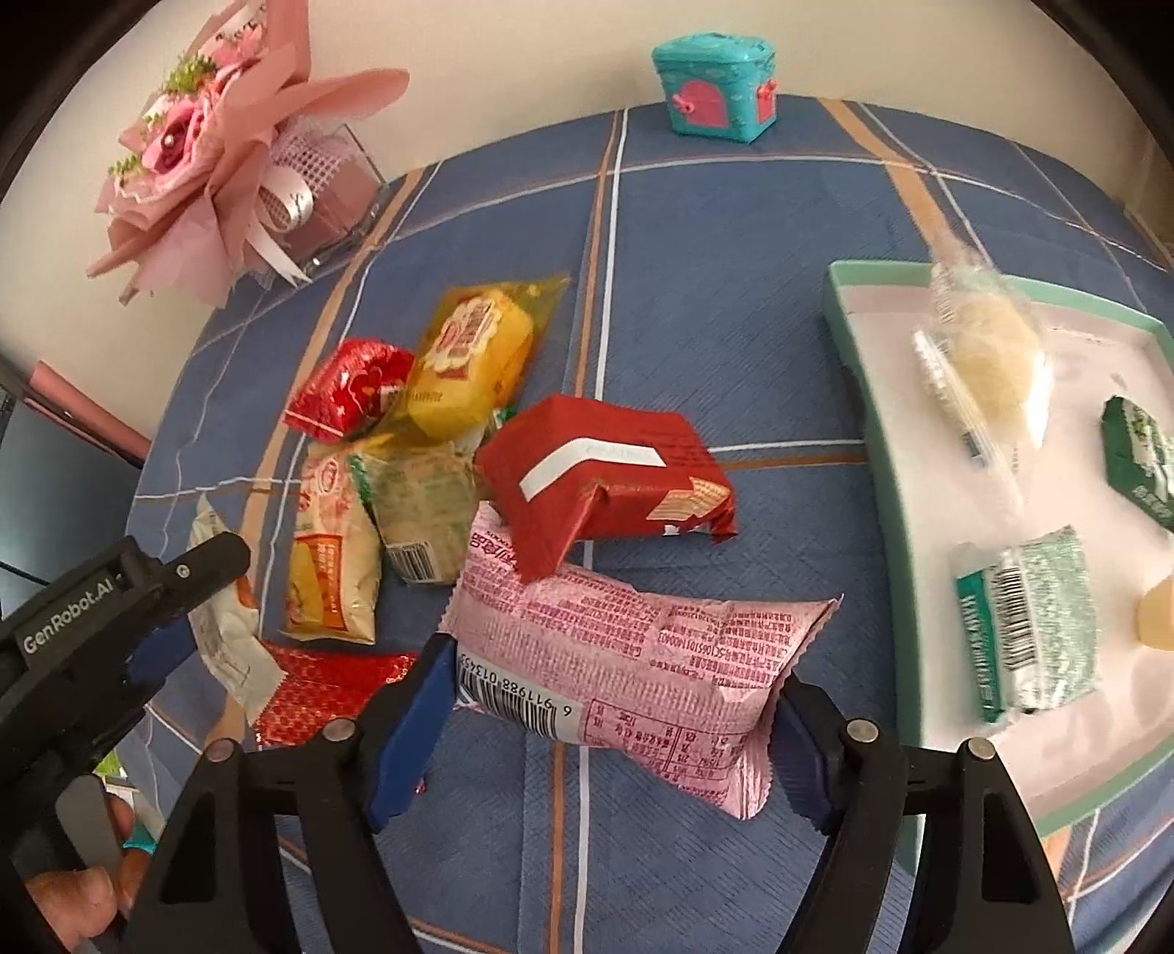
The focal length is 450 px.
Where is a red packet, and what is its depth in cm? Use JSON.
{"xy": [577, 468], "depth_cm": 10.9}
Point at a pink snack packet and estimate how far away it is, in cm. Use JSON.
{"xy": [580, 657], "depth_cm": 9.6}
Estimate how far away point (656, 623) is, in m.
0.097
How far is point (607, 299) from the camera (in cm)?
21.0
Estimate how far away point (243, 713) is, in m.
0.193
